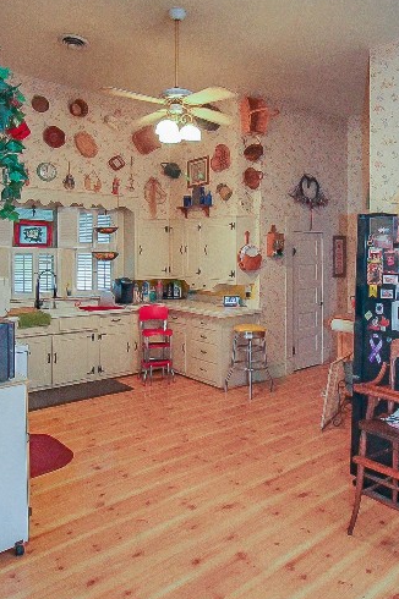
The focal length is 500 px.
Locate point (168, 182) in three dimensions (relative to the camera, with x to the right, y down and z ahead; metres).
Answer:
(-0.41, -1.55, 6.42)

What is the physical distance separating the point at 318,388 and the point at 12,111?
4357 millimetres

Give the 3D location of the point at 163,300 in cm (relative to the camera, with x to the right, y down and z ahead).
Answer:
(-45, -1, 641)

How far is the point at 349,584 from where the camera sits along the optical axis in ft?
7.81

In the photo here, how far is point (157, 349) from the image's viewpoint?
5.98 metres

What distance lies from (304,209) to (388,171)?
7.00ft

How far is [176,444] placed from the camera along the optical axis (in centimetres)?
402

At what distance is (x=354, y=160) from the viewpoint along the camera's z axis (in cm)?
656

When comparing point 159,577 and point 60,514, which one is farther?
point 60,514

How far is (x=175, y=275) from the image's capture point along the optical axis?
6.52 metres

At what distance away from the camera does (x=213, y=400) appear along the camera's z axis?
5.14 meters

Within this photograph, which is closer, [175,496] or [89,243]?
[175,496]

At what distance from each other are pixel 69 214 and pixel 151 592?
4395mm

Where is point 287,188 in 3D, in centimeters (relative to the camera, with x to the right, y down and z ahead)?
(107, -136, 590)

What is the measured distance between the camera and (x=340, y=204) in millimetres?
6561

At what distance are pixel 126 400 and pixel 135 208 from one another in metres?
2.36

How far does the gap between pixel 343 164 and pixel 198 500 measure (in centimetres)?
498

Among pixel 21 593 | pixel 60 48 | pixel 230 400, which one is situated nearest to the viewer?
pixel 21 593

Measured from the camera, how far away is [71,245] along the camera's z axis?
5950mm

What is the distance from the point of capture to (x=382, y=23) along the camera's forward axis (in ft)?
11.9

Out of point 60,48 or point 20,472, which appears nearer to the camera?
point 20,472

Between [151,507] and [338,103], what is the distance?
191 inches

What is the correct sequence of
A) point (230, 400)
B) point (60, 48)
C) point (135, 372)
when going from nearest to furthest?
1. point (60, 48)
2. point (230, 400)
3. point (135, 372)
